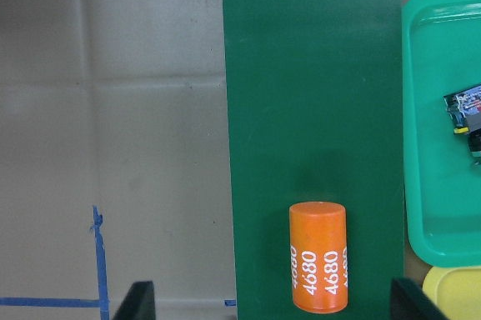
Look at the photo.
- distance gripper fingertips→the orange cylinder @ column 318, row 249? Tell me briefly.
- Roughly 15.6cm.
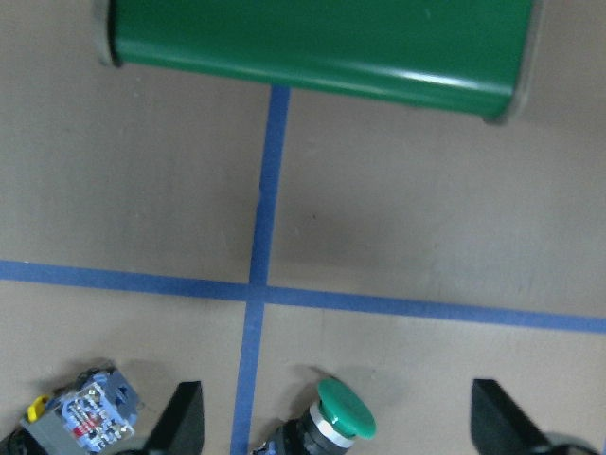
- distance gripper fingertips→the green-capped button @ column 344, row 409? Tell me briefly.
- Roughly 7.1cm.
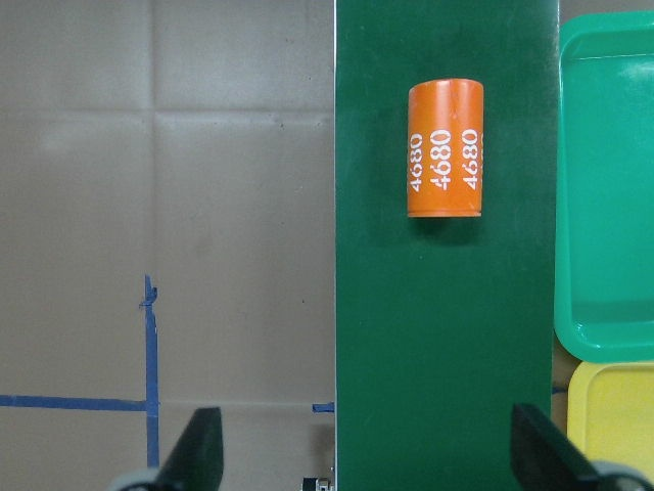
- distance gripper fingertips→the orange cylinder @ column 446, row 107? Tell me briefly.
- Roughly 18.8cm.
